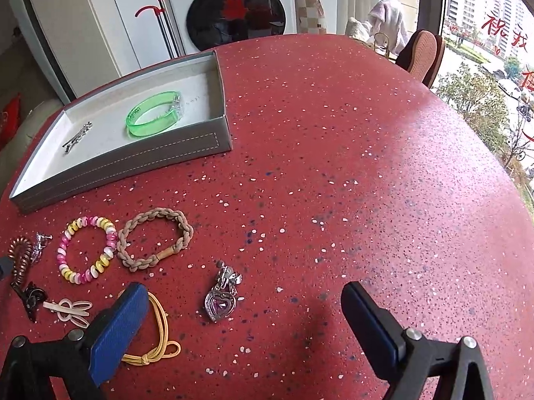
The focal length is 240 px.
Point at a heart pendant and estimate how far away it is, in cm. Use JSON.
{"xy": [221, 299], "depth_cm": 13.0}
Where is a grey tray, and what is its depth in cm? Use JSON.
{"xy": [116, 171], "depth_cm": 19.6}
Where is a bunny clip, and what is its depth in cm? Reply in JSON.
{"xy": [68, 309], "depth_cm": 13.8}
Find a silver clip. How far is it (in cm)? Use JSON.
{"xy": [77, 137], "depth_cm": 26.5}
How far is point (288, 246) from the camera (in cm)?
14.7
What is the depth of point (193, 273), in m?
0.15
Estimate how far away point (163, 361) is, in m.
0.12
